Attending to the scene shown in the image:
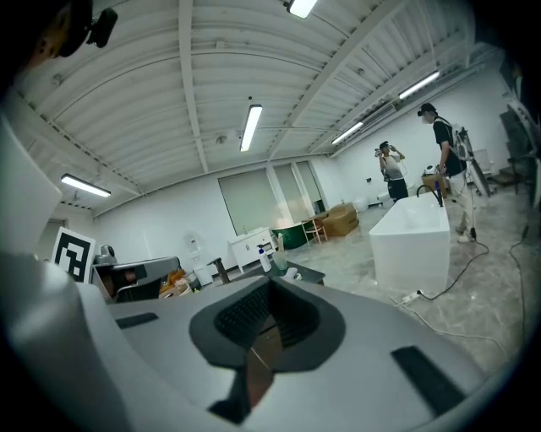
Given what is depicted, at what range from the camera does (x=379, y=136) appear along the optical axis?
2821 mm

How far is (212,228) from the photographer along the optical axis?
2981 mm

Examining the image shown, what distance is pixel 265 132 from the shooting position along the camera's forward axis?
2.496 m

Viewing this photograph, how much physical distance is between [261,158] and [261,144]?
489 millimetres

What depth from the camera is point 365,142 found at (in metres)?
3.291

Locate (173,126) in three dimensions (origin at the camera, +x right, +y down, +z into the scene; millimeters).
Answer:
(-1458, -1340, 1365)

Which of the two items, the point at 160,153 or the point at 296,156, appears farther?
the point at 296,156

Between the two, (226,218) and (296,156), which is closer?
(226,218)

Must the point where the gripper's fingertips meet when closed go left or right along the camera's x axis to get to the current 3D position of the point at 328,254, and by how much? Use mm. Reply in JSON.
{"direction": "right", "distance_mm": 1010}

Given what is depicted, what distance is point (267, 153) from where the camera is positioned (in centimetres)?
347.0

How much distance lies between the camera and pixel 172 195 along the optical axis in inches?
106.06

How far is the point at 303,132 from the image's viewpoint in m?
2.926

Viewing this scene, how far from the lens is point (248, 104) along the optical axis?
5.177 ft

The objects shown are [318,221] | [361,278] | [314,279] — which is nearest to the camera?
[314,279]

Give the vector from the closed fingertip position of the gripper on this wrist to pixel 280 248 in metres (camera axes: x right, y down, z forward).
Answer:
(0.051, 0.123, 0.570)

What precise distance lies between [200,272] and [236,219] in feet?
5.088

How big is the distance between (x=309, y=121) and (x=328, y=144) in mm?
1951

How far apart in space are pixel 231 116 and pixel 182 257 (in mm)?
3163

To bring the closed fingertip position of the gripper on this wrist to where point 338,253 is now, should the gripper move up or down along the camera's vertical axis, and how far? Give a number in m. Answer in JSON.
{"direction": "down", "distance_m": 0.589}

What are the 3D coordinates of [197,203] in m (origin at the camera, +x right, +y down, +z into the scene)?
(-1.872, -0.313, 2.911)

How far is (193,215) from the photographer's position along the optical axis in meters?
2.850

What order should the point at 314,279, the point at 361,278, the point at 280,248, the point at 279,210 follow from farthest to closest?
the point at 279,210 > the point at 361,278 > the point at 280,248 > the point at 314,279

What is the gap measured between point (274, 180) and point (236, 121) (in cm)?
206.5

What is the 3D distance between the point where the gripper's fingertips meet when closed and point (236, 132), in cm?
236.7

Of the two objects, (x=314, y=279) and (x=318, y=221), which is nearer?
(x=314, y=279)

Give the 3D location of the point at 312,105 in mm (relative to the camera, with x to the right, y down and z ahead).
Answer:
(796, -2189, 1982)

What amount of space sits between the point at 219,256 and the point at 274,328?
2.946 m
